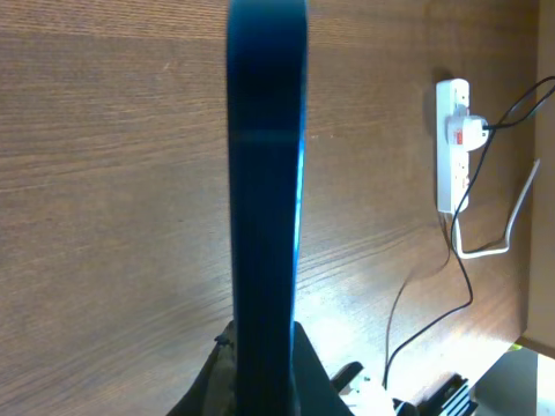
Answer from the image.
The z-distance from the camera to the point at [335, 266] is 18.8 inches.
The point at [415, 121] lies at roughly 21.8 inches from the camera.
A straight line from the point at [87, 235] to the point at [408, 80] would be 18.1 inches long.
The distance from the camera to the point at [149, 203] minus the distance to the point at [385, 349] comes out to -9.4 inches.
